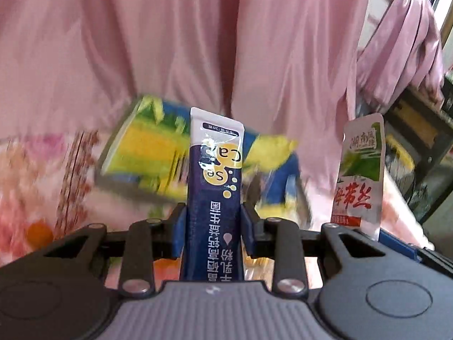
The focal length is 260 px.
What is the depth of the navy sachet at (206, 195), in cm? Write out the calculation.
Actual size ≈ 2.9 cm
Edge pixels: (187, 194), (240, 197)
Size in the image = √((240 − 187)² + (197 − 194)²) = 53 px
Depth = focal length × actual size / size in the image = 260 × 2.9 / 53 = 14.2 cm
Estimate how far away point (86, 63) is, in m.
0.472
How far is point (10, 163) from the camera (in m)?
0.301
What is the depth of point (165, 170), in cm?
43.3
